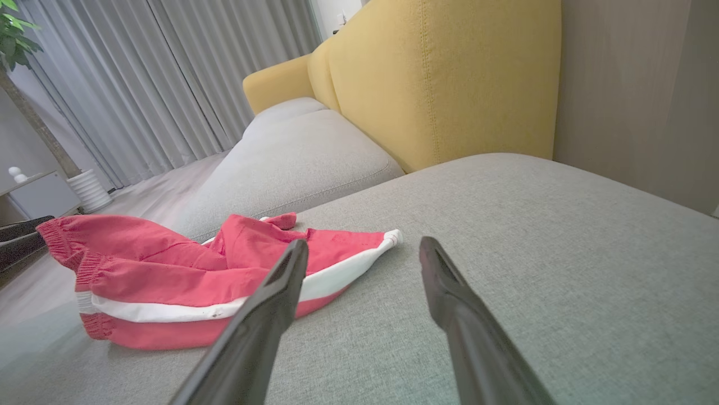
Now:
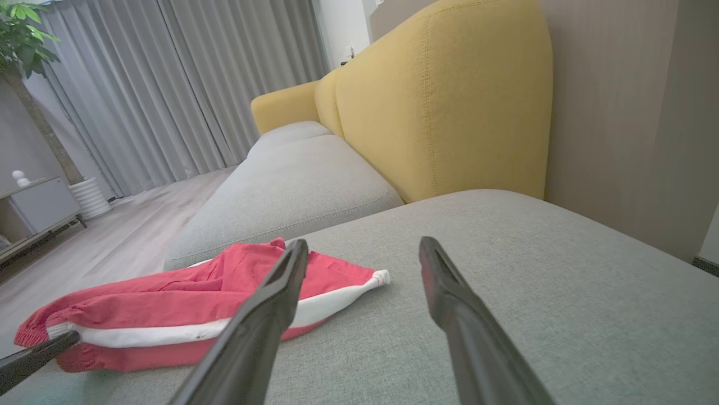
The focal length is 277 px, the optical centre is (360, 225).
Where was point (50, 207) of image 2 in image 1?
[51, 202]
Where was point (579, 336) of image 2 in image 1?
[604, 300]
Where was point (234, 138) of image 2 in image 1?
[229, 121]
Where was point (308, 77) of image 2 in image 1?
[300, 53]
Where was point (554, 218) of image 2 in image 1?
[568, 178]
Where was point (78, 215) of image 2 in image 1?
[80, 208]
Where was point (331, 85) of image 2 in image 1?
[324, 56]
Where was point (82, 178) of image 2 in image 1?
[79, 170]
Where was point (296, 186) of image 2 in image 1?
[292, 163]
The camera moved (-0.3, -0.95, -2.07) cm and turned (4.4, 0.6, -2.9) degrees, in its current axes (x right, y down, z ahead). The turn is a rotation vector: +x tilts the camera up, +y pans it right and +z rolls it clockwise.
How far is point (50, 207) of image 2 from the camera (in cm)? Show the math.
Same point in image 1: (51, 202)
Lens distortion: too large to triangulate
Depth: about 201.7 cm
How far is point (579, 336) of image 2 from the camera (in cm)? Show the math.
Same point in image 1: (604, 300)
Lens distortion: too large to triangulate
Depth: about 19.1 cm
